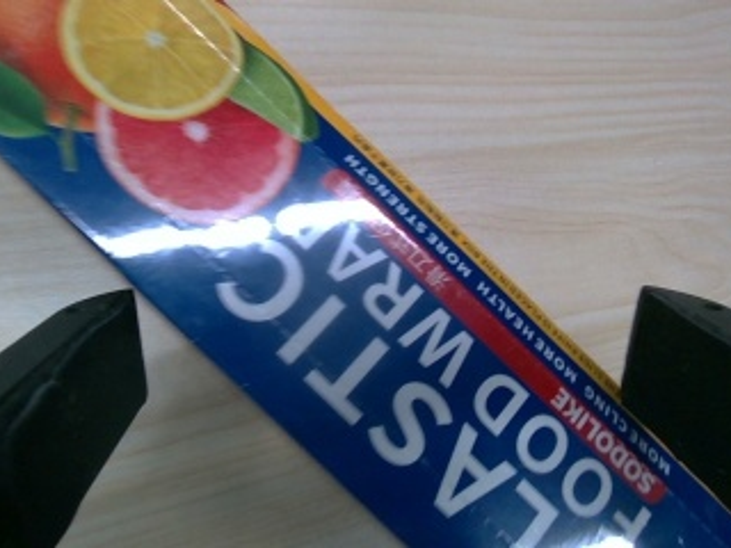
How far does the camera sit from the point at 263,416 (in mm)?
128

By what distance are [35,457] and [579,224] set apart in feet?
0.55

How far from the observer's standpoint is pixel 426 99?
166 mm

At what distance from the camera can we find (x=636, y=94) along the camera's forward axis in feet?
0.64

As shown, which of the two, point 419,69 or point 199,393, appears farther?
point 419,69

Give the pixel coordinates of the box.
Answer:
(352, 263)

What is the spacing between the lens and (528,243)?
0.17 meters

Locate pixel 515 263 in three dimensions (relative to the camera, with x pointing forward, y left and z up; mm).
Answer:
(162, -48, 3)

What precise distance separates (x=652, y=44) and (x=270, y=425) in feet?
0.68

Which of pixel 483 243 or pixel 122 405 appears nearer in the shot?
pixel 122 405

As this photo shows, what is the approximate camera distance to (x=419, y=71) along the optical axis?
16.8 centimetres

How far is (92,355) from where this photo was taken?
0.07 meters

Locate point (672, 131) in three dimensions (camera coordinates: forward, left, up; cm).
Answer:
(19.7, -11.8, 5.5)

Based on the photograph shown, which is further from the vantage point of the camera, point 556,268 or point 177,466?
point 556,268

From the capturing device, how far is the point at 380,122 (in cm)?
15.9

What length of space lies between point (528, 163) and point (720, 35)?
12.2 cm

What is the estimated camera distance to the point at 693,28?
214 millimetres
